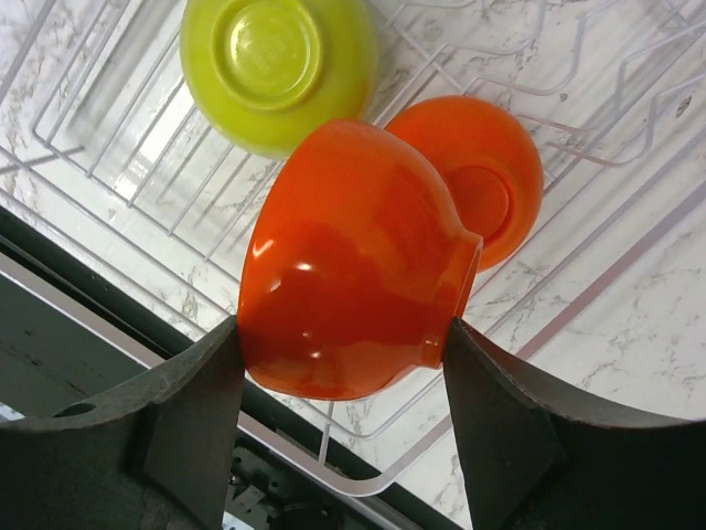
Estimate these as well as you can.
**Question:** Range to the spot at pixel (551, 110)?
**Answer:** 11.2 inches

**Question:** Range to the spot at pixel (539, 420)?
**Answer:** 2.8 inches

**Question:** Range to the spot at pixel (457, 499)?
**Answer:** 15.5 inches

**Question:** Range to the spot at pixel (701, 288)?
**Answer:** 12.8 inches

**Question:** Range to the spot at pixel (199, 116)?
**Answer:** 11.2 inches

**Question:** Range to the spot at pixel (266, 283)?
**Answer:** 4.9 inches

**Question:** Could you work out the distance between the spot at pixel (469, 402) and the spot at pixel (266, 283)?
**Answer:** 2.5 inches

